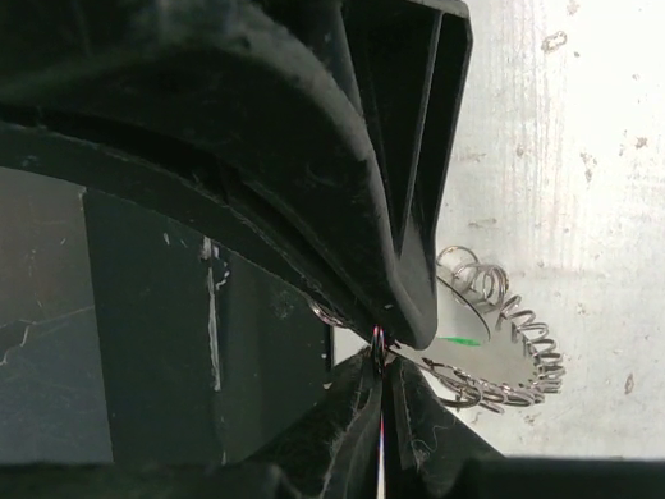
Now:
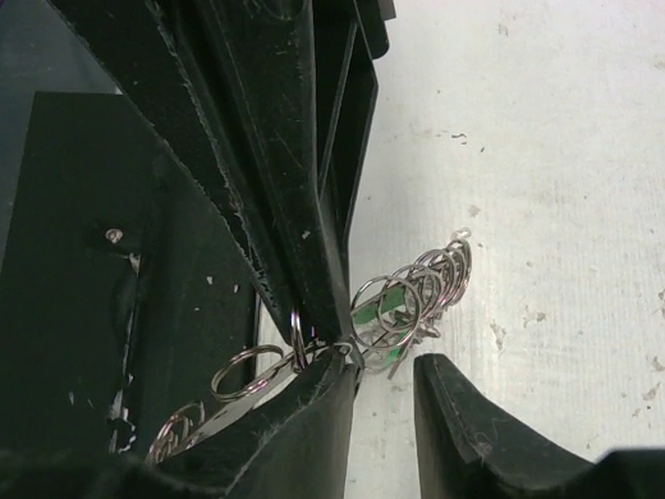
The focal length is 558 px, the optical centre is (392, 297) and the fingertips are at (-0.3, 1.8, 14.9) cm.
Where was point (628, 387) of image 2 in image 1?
out of view
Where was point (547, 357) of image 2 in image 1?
[642, 190]
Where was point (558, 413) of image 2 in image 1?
[645, 251]
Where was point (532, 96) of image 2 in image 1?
out of view
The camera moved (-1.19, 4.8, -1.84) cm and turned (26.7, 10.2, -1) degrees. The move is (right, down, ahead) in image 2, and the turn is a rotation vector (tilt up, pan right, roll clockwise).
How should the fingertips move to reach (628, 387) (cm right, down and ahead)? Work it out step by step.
Same point in image 1: out of view, so can't triangulate
Depth by eye ≈ 29.7 cm
Right of the camera = (x - centre x) · depth / focal length = (628 - 392) · 29.7 / 558 = 12.6 cm
Down from the camera = (y - centre y) · depth / focal length = (387 - 297) · 29.7 / 558 = 4.8 cm
Offset = (right, down, depth) - fingertips = (12.6, 4.8, 29.7) - (-0.3, 1.8, 14.9) = (12.9, 3.0, 14.8) cm
Would closing now pinch that exact spot? no
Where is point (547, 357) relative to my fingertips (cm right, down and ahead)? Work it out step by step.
Same point in image 1: (642, 190)
Lens distortion: small
With the camera's turn undone = (642, 190) rotated by (-26.7, -10.2, 1) degrees = (533, 458)
Parallax in y = 458 - 357 = 101 px
Pixels from centre = 458 - 297 = 161 px
Depth = (focal length · move down - pixels from centre · move ahead) / parallax = (558 · 4.8 - 161 · (-1.84)) / 101 = (2678.4 - (-296.24)) / 101 = 2974.64 / 101 = 29.5 cm
Right of the camera = (x - centre x) · depth / focal length = (547 - 392) · 29.5 / 558 = 8.2 cm
Down from the camera = (y - centre y) · depth / focal length = (357 - 297) · 29.5 / 558 = 3.2 cm
Offset = (right, down, depth) - fingertips = (8.2, 3.2, 29.5) - (-0.3, 1.8, 14.9) = (8.5, 1.4, 14.6) cm
Would closing now pinch that exact spot? no
